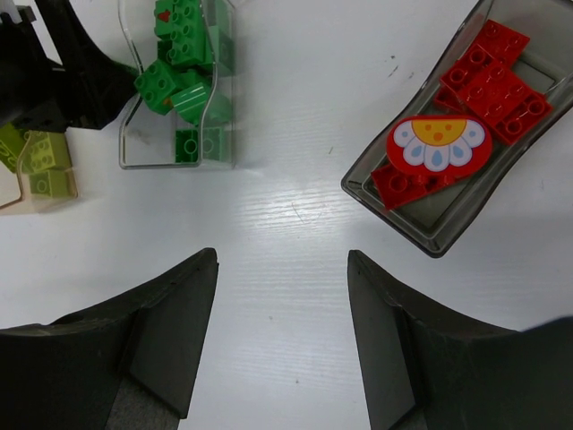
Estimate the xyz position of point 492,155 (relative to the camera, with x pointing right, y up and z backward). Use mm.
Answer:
(138, 40, -242)

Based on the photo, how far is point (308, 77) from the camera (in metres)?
0.307

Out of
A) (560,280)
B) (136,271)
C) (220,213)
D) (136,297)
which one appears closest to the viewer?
(136,297)

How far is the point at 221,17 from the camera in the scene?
1.006 ft

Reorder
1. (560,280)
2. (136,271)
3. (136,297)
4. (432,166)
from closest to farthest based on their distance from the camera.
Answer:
(136,297)
(432,166)
(560,280)
(136,271)

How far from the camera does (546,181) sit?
0.254 metres

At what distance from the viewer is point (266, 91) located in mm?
319

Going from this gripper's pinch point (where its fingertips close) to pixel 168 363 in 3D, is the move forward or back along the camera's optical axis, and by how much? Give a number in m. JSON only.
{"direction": "back", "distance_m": 0.054}

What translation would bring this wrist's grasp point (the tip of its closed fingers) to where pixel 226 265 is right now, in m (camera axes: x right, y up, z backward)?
(-0.059, -0.032, -0.188)

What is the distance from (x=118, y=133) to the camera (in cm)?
37.3

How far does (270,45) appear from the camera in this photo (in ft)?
1.039

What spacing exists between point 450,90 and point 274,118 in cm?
15.0

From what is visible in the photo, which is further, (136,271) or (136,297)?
(136,271)

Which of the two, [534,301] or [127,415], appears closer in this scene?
[127,415]

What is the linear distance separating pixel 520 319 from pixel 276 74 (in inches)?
11.11

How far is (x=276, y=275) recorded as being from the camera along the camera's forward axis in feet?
1.057

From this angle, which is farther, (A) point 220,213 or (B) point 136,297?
(A) point 220,213

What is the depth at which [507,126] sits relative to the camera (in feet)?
0.727

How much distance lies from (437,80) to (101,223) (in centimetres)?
35.7

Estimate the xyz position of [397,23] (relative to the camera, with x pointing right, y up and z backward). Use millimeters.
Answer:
(83, 153, -283)

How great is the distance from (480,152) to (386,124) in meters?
0.090

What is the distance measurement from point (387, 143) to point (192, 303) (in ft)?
0.545

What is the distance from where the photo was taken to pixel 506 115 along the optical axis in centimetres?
22.0

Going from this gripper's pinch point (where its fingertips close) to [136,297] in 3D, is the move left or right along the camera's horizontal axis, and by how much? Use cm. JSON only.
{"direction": "left", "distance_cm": 3.6}

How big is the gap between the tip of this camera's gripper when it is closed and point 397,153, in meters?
0.123

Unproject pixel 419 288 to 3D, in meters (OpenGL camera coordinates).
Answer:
(0.101, -0.062, -0.284)

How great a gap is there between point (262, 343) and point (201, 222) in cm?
12.9
